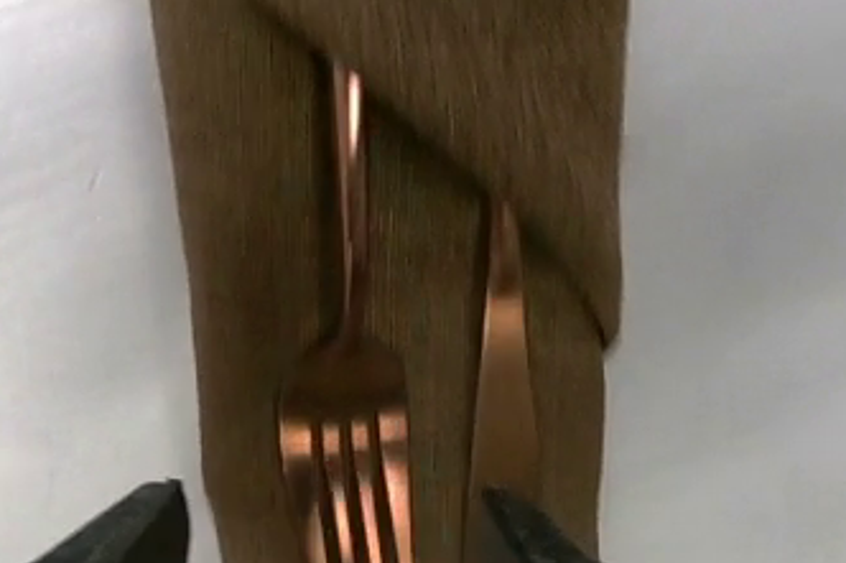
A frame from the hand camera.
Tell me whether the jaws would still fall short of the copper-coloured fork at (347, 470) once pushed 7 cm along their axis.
No
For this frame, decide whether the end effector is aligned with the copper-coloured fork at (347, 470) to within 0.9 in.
No
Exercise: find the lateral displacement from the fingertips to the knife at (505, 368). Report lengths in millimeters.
Roughly 34 mm right for the knife at (505, 368).
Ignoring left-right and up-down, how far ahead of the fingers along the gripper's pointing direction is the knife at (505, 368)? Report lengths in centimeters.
4.8 cm along the approach axis.
